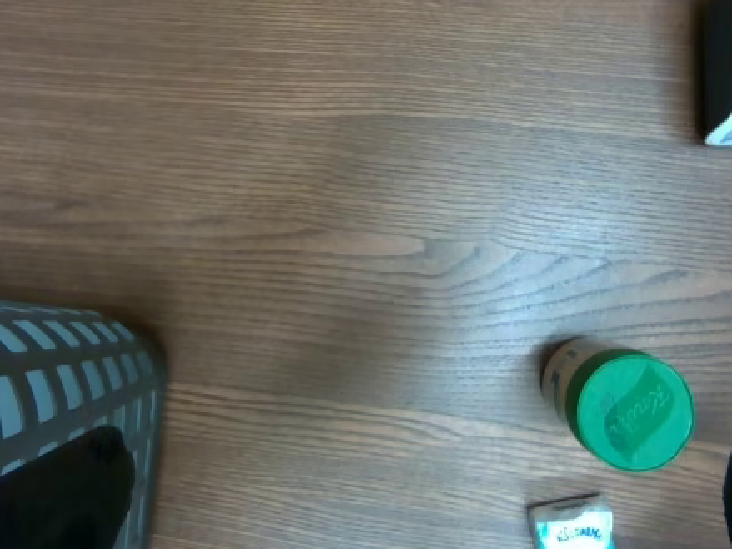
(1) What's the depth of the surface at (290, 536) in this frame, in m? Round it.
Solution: approximately 0.39 m
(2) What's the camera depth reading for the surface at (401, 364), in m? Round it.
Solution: approximately 0.39 m
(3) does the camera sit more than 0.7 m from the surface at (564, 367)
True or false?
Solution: false
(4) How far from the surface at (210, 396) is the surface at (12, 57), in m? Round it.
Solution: approximately 0.29 m
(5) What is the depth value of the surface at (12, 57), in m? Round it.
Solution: approximately 0.42 m
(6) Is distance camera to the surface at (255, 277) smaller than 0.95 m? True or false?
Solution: true
